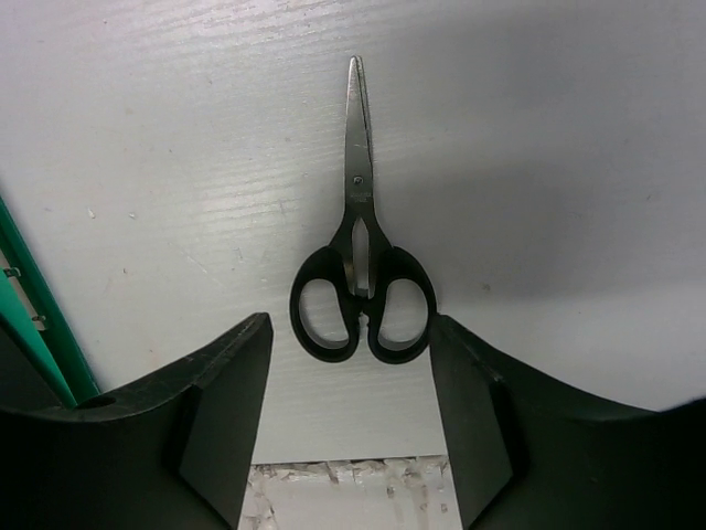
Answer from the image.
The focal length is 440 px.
Pixel (33, 36) or pixel (645, 325): which one is nearer the camera? Use a full sentence.
Answer:
When pixel (33, 36) and pixel (645, 325) are compared by distance to the camera, the closer is pixel (33, 36).
Please determine how far apart pixel (375, 28) and pixel (431, 180) are. Use a full sentence.
Answer:
In the real scene, pixel (375, 28) and pixel (431, 180) are separated by 5.1 cm, point to point.
Distance from pixel (34, 36) to pixel (98, 96)? Use a full sentence.
Answer:
The vector from pixel (98, 96) to pixel (34, 36) has a length of 2.5 cm.
Report the depth value at pixel (34, 36). Use a full sentence.
Answer:
Seen from the camera, pixel (34, 36) lies at a depth of 14.3 cm.
